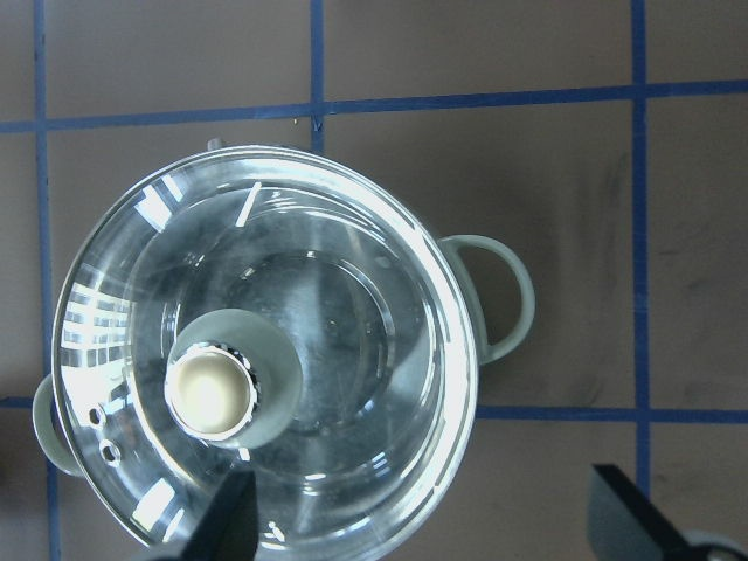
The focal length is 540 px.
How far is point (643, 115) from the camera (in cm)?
40.0
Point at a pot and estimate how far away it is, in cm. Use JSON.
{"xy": [325, 310], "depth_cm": 39.4}
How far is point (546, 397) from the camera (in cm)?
41.5
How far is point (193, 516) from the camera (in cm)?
32.9
